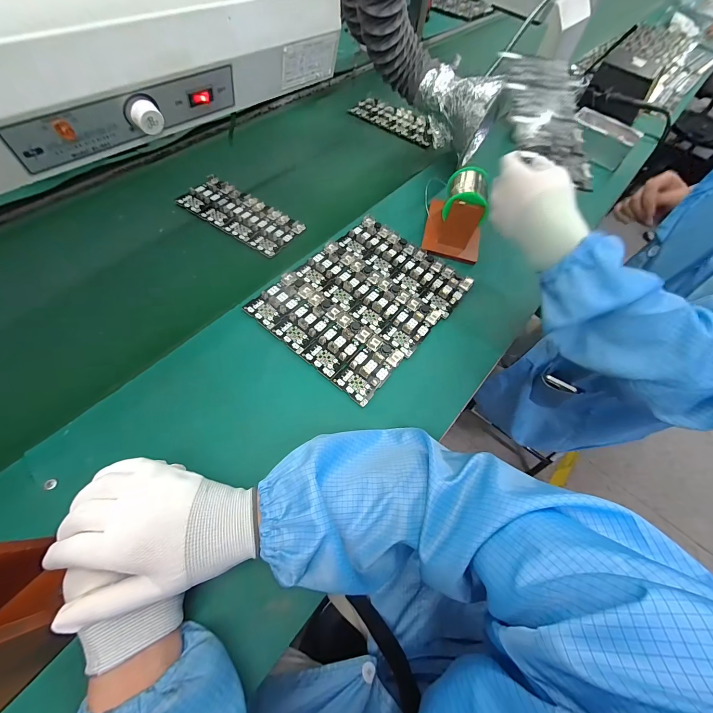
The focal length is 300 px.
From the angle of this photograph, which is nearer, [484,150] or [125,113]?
[125,113]

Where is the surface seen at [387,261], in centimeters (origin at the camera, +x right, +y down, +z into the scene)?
(5.1, -15.8, 50.7)

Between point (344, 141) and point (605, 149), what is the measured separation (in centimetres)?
58.1

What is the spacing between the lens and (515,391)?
77.9cm

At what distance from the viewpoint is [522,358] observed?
695 millimetres

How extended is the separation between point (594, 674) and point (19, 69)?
0.57m

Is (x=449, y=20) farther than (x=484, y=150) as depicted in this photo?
Yes

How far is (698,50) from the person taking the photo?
100.5 centimetres

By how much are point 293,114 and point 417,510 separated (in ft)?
2.75

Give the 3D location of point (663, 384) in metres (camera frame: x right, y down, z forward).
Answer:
(0.314, 0.028, 0.309)

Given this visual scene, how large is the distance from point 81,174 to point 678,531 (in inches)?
78.23

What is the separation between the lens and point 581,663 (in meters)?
0.14

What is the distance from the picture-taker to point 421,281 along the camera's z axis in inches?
19.54

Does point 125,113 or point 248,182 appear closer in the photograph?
point 125,113

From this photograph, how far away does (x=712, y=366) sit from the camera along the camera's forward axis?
0.29 m

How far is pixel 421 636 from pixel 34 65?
75.0cm

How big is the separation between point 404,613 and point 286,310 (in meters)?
0.47

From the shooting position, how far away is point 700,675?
0.13 meters

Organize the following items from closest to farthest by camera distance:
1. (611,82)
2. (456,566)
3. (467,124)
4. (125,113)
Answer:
(456,566)
(125,113)
(467,124)
(611,82)

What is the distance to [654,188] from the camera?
495 mm

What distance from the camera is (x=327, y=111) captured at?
0.74 meters

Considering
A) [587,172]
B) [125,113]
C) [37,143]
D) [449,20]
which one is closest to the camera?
[37,143]

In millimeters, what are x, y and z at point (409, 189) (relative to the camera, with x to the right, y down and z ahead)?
(106, -335, 606)
